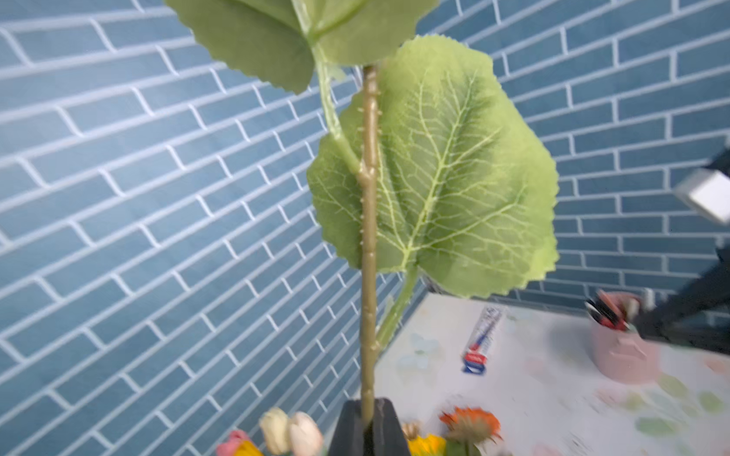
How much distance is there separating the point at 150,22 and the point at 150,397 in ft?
1.77

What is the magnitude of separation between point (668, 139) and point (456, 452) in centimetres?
58.9

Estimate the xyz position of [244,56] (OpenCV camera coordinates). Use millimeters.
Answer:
(-32, -42, 78)

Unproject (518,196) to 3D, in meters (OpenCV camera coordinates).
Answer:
(0.043, -0.008, 0.082)

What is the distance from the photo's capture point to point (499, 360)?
632 millimetres

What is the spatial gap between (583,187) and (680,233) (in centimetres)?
16.5

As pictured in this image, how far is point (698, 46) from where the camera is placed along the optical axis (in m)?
0.42

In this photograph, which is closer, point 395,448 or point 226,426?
point 395,448

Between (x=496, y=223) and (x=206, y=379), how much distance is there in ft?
1.92

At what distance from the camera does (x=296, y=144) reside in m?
0.63

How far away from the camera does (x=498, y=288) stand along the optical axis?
81mm

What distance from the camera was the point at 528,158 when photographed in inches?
3.29

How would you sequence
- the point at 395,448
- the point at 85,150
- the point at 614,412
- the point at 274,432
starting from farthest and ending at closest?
the point at 614,412 → the point at 85,150 → the point at 274,432 → the point at 395,448

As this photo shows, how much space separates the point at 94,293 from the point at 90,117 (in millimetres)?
227

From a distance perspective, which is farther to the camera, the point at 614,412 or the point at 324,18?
the point at 614,412

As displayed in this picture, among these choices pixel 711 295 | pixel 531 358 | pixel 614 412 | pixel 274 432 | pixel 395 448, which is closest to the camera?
pixel 395 448

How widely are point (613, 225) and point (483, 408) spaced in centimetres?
42.5

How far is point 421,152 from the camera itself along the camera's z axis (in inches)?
3.38

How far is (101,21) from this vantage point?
1.366ft

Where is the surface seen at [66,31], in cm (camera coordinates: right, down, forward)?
(-38.9, -24.1, 39.2)

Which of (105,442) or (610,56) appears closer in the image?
(105,442)

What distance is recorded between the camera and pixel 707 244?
19.77 inches

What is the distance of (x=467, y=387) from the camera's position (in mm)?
606
